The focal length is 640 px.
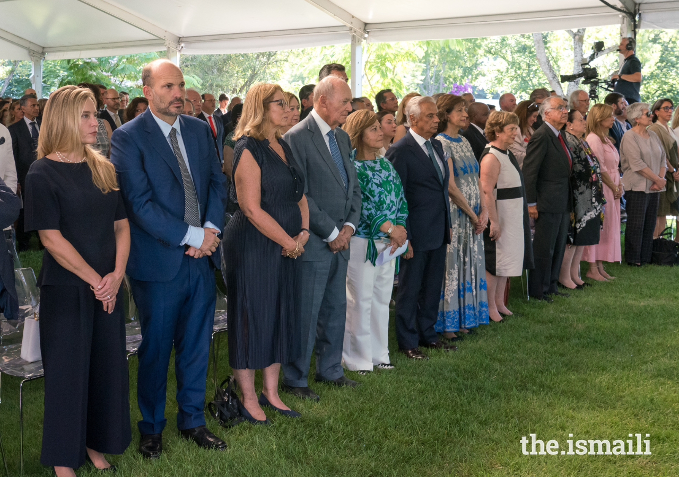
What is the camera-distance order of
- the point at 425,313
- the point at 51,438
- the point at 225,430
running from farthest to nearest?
the point at 425,313, the point at 225,430, the point at 51,438

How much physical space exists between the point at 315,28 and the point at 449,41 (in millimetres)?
16716

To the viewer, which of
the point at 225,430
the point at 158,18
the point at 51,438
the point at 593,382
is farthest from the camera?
the point at 158,18

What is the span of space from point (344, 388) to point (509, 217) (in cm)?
248

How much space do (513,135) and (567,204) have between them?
1.38 m

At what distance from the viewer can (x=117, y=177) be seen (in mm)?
2838

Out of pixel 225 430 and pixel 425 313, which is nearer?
pixel 225 430

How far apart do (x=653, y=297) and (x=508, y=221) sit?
6.44ft

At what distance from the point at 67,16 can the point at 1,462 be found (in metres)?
12.4

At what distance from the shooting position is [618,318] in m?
5.63

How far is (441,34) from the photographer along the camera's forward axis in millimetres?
11953

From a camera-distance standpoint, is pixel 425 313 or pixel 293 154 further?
pixel 425 313

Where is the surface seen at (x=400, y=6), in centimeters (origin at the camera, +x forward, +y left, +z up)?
(1144, -109, 414)

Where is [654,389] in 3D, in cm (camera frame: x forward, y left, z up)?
(397, -195, -93)

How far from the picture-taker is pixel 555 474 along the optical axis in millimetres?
2939

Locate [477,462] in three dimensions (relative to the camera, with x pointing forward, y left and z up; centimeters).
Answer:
(303, -65, -106)

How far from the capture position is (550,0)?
1088 cm

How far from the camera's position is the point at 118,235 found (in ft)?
9.11

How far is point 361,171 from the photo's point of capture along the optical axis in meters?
4.11

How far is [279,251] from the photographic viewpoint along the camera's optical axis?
334 centimetres

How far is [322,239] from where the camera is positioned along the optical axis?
367 cm

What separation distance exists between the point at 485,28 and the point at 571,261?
6.40 metres

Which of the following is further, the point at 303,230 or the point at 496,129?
the point at 496,129
